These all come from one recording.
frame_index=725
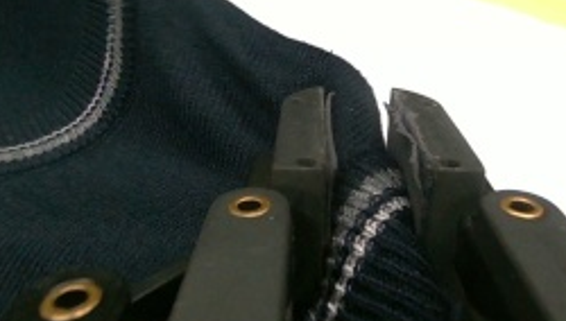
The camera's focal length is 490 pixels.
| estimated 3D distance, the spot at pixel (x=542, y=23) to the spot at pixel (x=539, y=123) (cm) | 9 |
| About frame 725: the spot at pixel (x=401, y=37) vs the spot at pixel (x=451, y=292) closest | spot at pixel (x=451, y=292) |
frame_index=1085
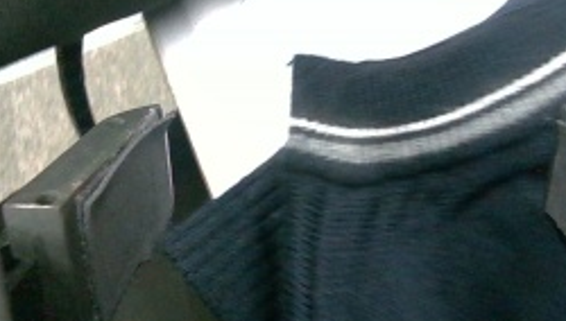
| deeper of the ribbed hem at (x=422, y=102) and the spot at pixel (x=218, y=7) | spot at pixel (x=218, y=7) |
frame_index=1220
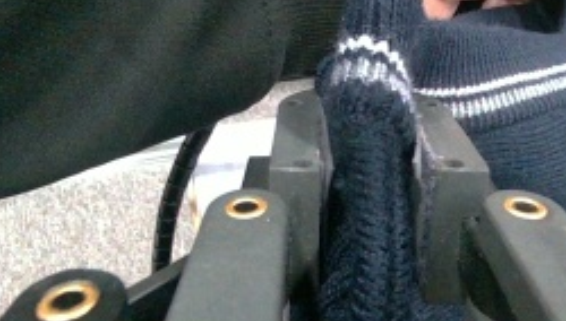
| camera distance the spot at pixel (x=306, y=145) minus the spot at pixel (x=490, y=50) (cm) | -7 |
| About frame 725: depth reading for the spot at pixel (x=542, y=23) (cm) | 30 |
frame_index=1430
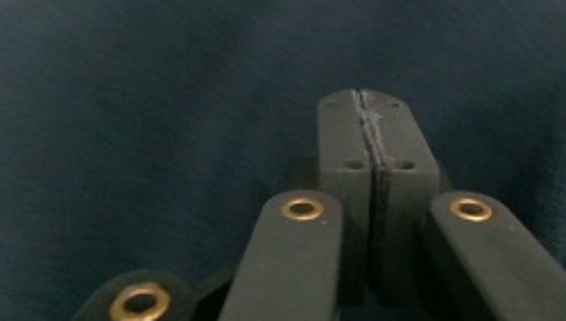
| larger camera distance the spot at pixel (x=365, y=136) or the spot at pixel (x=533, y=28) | spot at pixel (x=533, y=28) |
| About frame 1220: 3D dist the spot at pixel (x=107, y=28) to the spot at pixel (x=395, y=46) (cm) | 8 |
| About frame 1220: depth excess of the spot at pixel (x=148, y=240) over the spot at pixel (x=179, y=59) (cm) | 87 |
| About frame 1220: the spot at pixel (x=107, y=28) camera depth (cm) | 13 |
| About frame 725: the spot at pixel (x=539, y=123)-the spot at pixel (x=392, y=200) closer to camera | spot at pixel (x=392, y=200) |
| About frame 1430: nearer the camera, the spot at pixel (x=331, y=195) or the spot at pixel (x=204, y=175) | spot at pixel (x=331, y=195) |
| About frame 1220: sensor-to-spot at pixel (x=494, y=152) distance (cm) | 15 |
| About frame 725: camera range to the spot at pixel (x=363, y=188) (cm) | 10 |
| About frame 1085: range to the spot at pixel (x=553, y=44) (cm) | 13 |
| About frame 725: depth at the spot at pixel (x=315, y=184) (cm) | 8 |
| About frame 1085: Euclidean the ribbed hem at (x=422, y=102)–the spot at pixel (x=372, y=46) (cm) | 4 |
